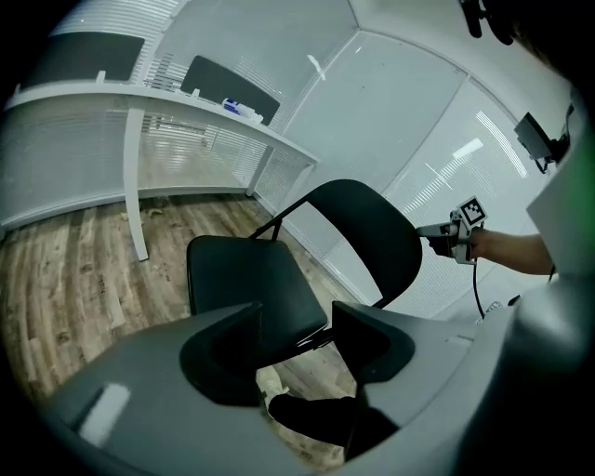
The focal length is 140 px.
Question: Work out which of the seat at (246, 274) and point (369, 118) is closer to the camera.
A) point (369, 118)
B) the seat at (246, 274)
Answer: B

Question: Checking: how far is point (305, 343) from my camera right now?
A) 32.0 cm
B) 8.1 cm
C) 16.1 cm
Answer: A

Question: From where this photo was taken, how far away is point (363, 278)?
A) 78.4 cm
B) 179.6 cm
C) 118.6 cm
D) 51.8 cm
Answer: C

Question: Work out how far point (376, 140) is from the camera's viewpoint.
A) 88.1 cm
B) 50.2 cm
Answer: A

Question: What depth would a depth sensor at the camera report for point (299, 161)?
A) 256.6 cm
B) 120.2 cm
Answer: B

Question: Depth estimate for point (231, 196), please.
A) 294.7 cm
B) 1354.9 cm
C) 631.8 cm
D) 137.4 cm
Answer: D

